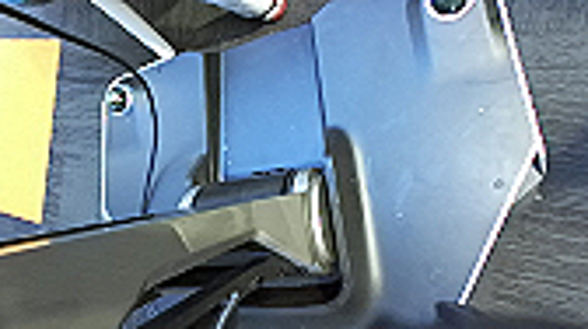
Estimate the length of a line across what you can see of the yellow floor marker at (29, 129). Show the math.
Real span ≈ 60.5 cm
Endpoints: (29, 40), (29, 218)
Apparent span = 218 - 40 = 178 px
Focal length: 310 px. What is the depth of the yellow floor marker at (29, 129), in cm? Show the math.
Depth = focal length * real span / apparent span = 310 * 60.5 / 178 = 105.4 cm
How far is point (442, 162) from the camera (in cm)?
36.9
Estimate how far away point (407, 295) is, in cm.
36.6
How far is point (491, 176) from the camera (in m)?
0.349
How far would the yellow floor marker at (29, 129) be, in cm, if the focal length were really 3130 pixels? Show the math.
Depth = focal length * real span / apparent span = 3130 * 60.5 / 178 = 1063.8 cm
